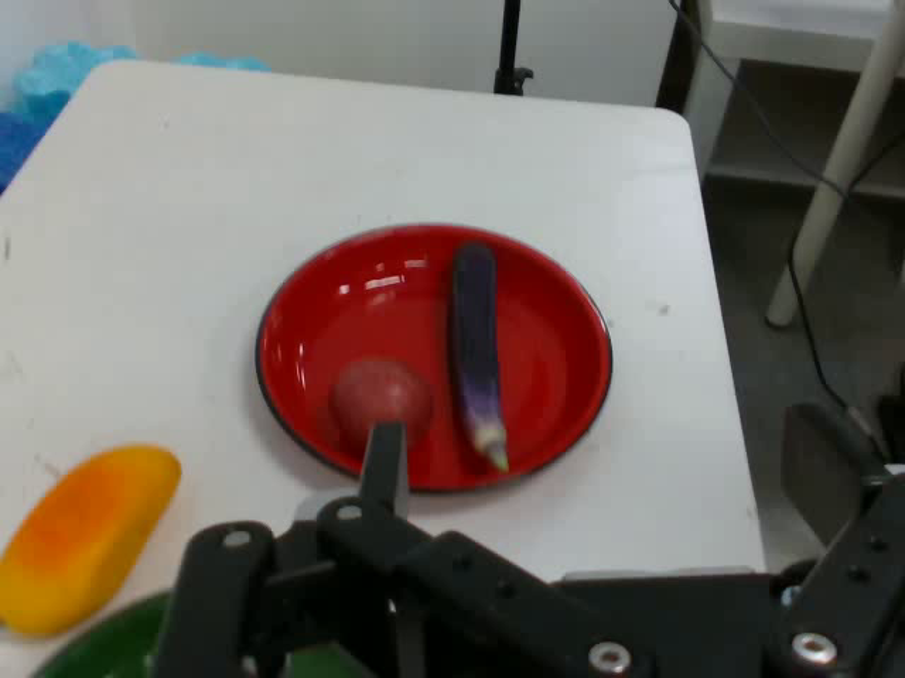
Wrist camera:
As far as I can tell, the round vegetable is 515 millimeters from the camera.
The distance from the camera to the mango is 457 millimeters.
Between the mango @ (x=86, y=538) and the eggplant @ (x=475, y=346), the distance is 262 millimeters.
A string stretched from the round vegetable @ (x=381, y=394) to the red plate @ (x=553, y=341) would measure 164 millimeters.
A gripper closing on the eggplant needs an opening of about 34 millimeters.
